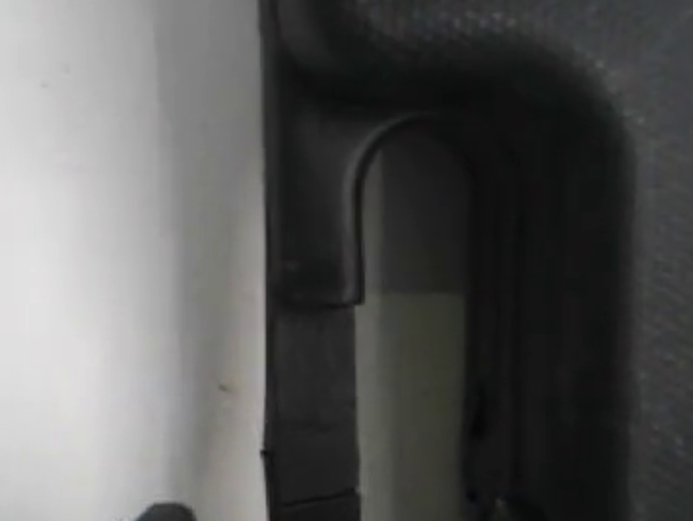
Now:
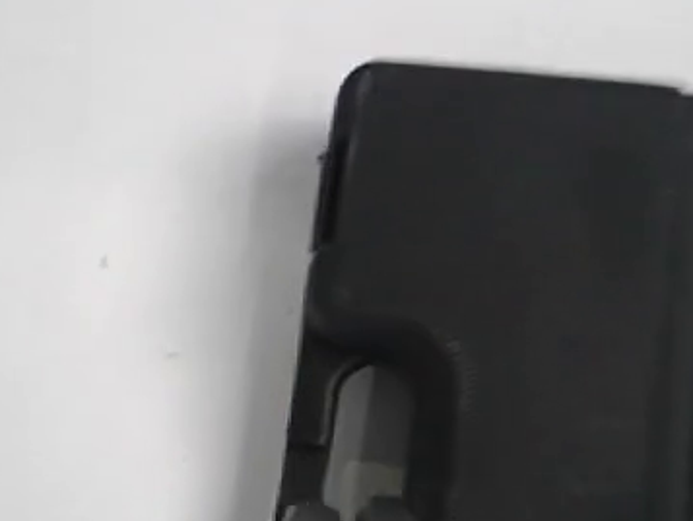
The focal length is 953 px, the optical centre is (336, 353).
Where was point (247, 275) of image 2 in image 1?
out of view
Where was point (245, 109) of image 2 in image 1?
out of view
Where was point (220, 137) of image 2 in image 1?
out of view
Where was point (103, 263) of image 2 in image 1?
out of view
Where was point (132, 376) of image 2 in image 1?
out of view
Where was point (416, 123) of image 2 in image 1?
out of view
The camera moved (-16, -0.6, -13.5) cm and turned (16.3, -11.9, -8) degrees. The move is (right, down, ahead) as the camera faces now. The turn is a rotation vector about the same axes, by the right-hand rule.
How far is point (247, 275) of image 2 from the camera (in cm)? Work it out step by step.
Match in image 1: out of view, so can't triangulate
Estimated depth: about 33.3 cm
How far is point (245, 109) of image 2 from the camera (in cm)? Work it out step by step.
Match in image 1: out of view, so can't triangulate
Estimated depth: about 34.1 cm
